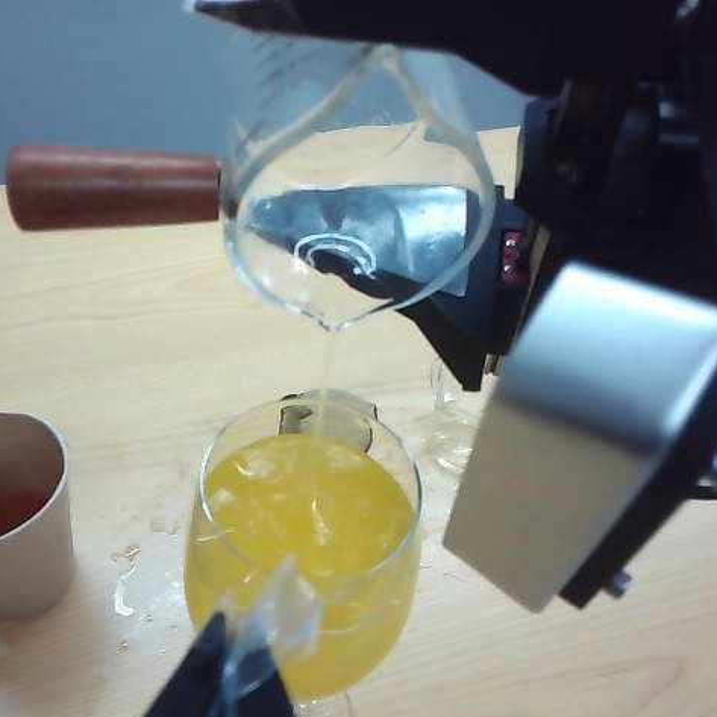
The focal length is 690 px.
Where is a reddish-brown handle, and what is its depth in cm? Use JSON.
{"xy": [112, 184], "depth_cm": 15.2}
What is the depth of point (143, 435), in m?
0.459
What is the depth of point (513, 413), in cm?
9.3
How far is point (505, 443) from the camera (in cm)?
9.8
